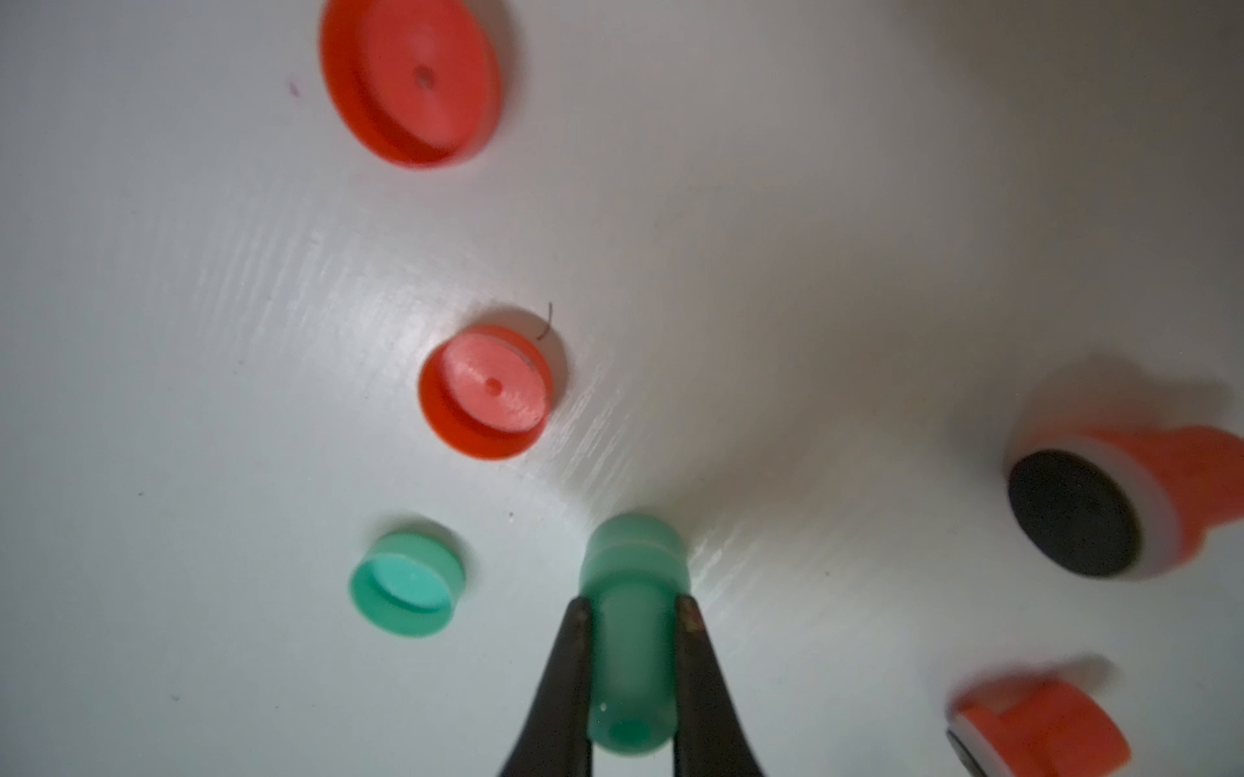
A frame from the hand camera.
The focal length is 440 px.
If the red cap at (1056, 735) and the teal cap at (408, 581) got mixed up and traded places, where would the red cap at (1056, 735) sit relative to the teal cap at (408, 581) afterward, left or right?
left
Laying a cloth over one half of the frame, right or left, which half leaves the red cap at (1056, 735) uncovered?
left
